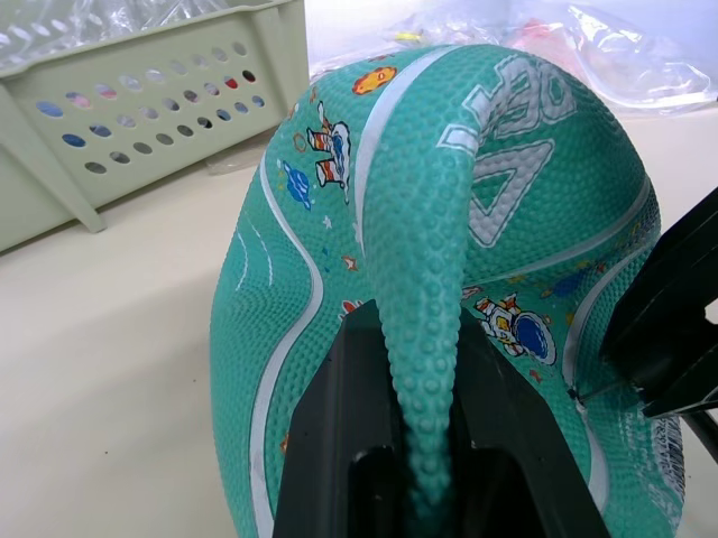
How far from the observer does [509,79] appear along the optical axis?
0.265 feet

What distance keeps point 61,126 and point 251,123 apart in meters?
0.147

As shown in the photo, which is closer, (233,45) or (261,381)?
(261,381)

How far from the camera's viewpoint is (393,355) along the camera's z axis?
0.063 m

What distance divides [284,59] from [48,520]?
13.54 inches

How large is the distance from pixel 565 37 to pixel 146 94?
0.493m

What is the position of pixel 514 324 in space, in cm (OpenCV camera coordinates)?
(4.2, 1.5, 12.1)

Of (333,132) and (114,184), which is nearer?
(333,132)

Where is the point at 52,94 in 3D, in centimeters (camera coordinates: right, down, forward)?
(-18.5, -10.5, 26.2)

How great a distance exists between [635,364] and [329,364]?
0.299 ft

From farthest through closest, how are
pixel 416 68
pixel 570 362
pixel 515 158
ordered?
pixel 570 362 > pixel 515 158 > pixel 416 68

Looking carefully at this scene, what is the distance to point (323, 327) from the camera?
109 millimetres

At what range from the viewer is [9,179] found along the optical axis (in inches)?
10.32

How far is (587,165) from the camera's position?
107 mm

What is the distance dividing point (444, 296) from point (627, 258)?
0.302 feet

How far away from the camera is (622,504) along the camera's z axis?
10.8cm

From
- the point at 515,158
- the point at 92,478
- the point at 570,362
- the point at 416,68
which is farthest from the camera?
the point at 92,478

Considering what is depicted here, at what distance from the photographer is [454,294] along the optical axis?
63 mm

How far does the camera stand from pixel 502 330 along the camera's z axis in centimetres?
11.9

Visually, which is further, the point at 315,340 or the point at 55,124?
the point at 55,124

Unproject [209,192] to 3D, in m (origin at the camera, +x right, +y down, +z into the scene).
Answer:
(-0.120, -0.061, 0.350)

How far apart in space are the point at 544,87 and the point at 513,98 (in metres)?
0.014

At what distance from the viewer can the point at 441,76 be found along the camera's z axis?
0.074m
